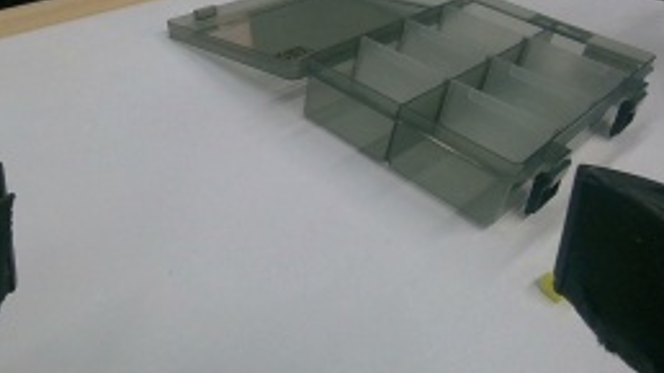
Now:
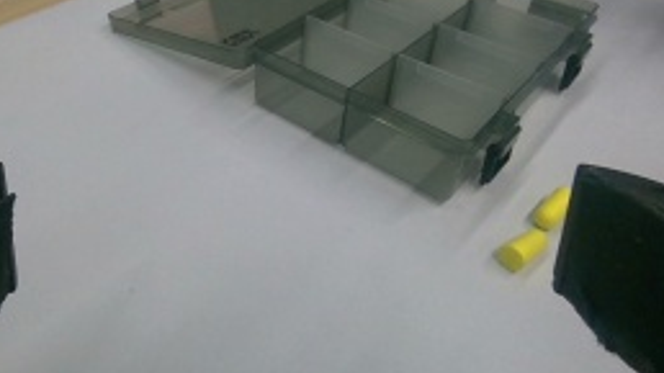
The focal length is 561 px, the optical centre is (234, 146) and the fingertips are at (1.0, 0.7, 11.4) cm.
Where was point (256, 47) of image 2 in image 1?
[311, 59]
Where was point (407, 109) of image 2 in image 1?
[459, 130]
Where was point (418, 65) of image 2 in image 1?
[470, 91]
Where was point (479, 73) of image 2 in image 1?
[532, 105]
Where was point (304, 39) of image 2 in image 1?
[357, 60]
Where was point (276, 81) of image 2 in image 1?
[328, 95]
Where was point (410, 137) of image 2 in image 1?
[460, 157]
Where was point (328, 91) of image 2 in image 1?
[380, 106]
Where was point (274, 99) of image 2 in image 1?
[323, 113]
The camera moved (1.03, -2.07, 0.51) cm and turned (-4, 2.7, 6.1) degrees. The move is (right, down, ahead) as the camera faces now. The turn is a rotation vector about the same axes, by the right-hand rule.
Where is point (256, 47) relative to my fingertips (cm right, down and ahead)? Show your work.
Same point in image 1: (311, 59)
Lens distortion: small
Without the rotation = (311, 59) rotated by (4, -2.7, -6.1) degrees = (273, 13)
Disparity in y = 13 - 47 = -34 px
Pixels from centre = 13 - 146 = -133 px
Depth = (focal length · move down - pixels from centre · move ahead) / disparity = (561 · (-2.07) - (-133) · 0.51) / (-34) = (-1161.27 - (-67.83)) / (-34) = -1093.44 / (-34) = 32.2 cm
Right of the camera = (x - centre x) · depth / focal length = (256 - 234) · 32.2 / 561 = 1.3 cm
Down from the camera = (y - centre y) · depth / focal length = (47 - 146) · 32.2 / 561 = -5.7 cm
From the fingertips = (right, down, depth) - fingertips = (1.3, -5.7, 32.2) - (1.0, 0.7, 11.4) = (0.3, -6.4, 20.8) cm
Would closing now pinch that exact spot? no
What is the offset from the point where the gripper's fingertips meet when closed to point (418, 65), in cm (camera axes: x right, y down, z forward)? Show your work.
Same point in image 1: (470, 91)
Lens distortion: small
Without the rotation = (470, 91) rotated by (4, -2.7, -6.1) degrees = (433, 29)
Disparity in y = 29 - 65 = -36 px
Pixels from centre = 29 - 146 = -117 px
Depth = (focal length · move down - pixels from centre · move ahead) / disparity = (561 · (-2.07) - (-117) · 0.51) / (-36) = (-1161.27 - (-59.67)) / (-36) = -1101.6 / (-36) = 30.6 cm
Right of the camera = (x - centre x) · depth / focal length = (418 - 234) · 30.6 / 561 = 10.0 cm
Down from the camera = (y - centre y) · depth / focal length = (65 - 146) · 30.6 / 561 = -4.4 cm
From the fingertips = (right, down, depth) - fingertips = (10.0, -4.4, 30.6) - (1.0, 0.7, 11.4) = (9.0, -5.1, 19.2) cm
Would closing now pinch that exact spot? no
